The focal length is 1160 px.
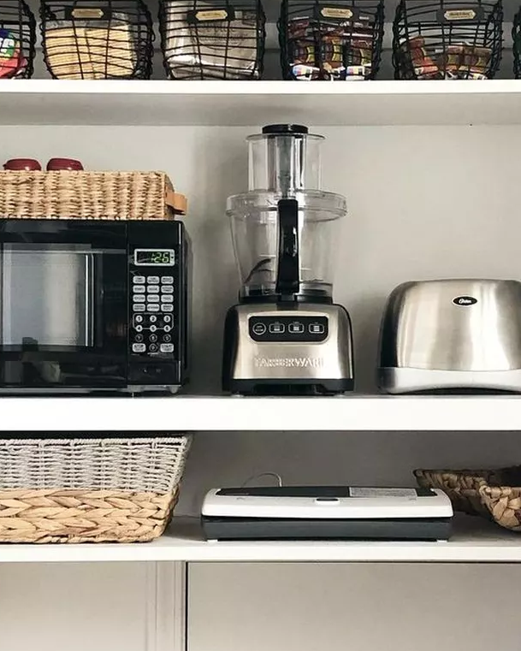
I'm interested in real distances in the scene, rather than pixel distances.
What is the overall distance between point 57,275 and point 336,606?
2.52 ft

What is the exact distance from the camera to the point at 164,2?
1.91 metres

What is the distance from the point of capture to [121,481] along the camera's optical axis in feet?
5.72

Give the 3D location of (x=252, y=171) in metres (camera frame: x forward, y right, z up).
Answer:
(2.06, -0.01, 0.27)

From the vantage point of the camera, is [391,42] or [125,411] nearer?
[125,411]

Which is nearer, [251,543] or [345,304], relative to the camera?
[251,543]

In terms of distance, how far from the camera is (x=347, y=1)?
6.27 feet

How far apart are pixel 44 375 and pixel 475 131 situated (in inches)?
36.6

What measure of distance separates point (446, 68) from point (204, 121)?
475 millimetres

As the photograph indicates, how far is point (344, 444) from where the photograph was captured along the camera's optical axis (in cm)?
214

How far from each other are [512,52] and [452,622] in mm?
1027

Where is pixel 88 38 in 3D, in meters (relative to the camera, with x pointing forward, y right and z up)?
(1.91, -0.28, 0.46)

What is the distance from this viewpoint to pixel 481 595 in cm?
204

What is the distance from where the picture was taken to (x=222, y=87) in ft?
6.19

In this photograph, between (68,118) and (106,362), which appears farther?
(68,118)

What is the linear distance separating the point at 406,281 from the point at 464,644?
2.18 feet

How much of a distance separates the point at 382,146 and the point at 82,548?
36.9 inches

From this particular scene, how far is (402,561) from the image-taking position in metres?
1.94

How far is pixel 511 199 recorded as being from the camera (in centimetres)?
216

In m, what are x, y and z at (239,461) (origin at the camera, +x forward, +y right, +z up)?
(2.14, -0.04, -0.25)

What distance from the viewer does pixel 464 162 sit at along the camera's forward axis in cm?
217
